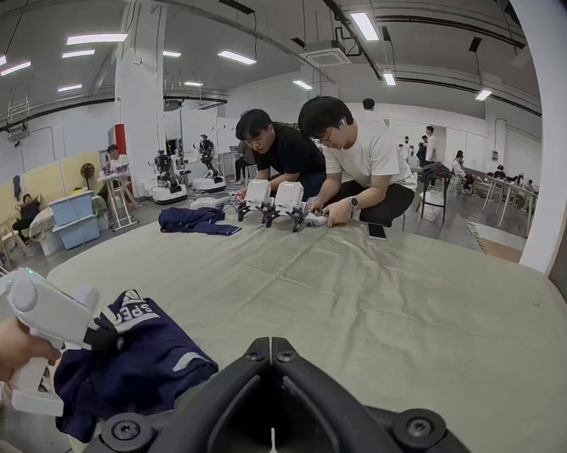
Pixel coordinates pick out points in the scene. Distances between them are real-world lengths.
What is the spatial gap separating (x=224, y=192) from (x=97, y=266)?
11.582 ft

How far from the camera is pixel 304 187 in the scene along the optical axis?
1.370 metres

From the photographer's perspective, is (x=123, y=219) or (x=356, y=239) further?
(x=123, y=219)

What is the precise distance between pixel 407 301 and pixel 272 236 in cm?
51.5

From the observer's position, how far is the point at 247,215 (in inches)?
41.29

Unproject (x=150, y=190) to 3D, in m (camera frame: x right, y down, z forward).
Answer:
(-2.493, -0.743, 3.486)

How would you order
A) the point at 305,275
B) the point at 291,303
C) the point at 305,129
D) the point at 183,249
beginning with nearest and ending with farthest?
the point at 291,303, the point at 305,275, the point at 183,249, the point at 305,129

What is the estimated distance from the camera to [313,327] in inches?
14.89

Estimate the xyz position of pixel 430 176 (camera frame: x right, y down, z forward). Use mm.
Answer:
(1899, -685, 2313)

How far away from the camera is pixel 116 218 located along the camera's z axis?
8.205ft

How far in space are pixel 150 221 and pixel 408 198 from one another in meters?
2.882

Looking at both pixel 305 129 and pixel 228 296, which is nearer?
pixel 228 296

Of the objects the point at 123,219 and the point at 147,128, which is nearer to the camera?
the point at 123,219

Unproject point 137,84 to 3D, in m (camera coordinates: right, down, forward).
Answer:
(-2.901, -3.033, 3.068)

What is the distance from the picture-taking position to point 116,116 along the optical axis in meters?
3.148

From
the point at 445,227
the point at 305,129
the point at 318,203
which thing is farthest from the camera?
the point at 445,227

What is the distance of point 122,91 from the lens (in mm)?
2959

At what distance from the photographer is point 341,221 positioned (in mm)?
881

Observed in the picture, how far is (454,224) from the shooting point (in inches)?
97.56

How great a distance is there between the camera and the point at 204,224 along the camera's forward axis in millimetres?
883

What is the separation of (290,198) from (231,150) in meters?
4.607

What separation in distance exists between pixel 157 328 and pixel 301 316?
11.22 inches

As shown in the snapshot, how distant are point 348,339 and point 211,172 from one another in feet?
13.833
